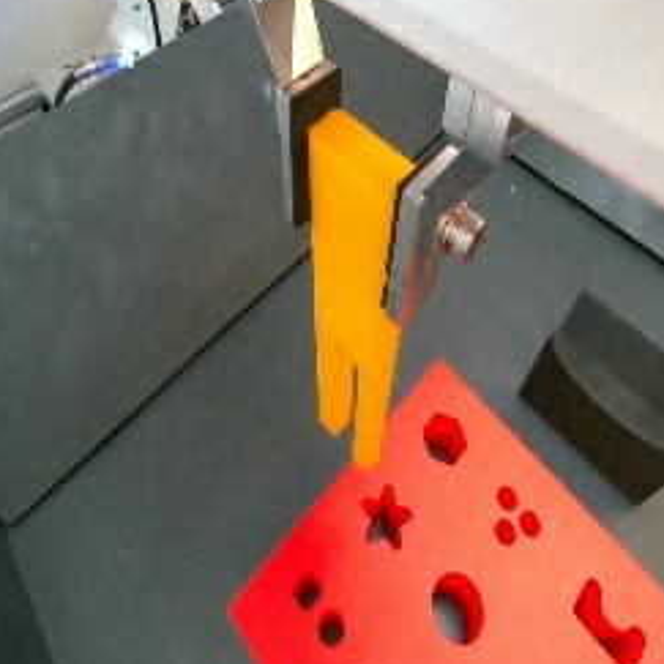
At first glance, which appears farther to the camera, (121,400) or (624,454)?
(121,400)

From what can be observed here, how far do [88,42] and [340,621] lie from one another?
764 mm

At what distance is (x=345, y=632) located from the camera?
287 mm

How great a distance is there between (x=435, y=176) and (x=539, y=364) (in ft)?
1.053

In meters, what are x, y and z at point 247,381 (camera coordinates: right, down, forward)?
(-0.085, 0.037, 0.429)

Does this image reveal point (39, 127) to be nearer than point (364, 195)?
No

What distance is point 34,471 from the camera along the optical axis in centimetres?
36.7

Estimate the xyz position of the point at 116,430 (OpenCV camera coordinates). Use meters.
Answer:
(-0.207, 0.071, 0.406)

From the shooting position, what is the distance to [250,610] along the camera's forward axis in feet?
0.962

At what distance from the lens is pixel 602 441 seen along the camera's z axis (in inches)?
14.44

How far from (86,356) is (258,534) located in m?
0.198

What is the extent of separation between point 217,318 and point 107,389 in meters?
0.115

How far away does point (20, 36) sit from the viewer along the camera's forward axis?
2.091 ft

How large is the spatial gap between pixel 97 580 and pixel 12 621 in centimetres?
5.6

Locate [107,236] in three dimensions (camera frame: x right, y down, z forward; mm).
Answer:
(-206, -66, 390)

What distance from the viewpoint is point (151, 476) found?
38.6cm

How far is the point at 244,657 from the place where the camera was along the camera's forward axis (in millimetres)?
322

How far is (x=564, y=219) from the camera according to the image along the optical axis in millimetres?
528

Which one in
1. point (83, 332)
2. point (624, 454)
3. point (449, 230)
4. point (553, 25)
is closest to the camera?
point (553, 25)

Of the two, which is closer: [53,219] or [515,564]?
[515,564]

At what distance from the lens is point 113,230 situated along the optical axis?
392mm

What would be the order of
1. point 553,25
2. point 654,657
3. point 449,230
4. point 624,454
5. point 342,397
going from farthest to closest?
point 624,454 → point 654,657 → point 342,397 → point 449,230 → point 553,25

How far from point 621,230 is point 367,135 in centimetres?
50.7
